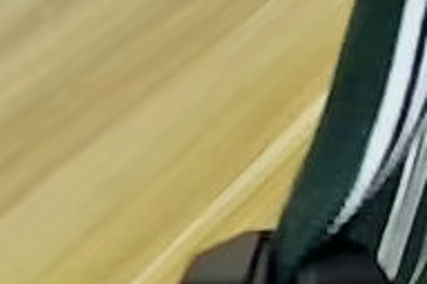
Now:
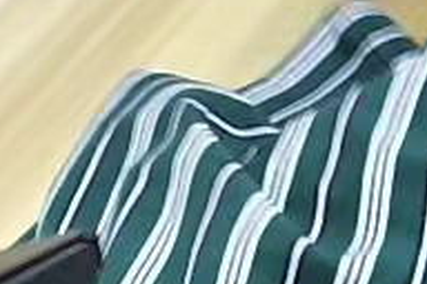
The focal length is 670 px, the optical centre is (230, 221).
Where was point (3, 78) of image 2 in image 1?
hidden
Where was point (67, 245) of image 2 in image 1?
on the gripper
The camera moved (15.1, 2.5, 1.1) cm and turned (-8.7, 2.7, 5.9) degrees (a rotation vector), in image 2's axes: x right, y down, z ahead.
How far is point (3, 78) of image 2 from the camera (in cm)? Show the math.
Same point in image 1: hidden, so can't triangulate
Depth ≈ 37.1 cm
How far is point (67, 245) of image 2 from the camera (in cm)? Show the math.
Same point in image 1: it moves with the camera, so can't triangulate
Depth ≈ 9.0 cm
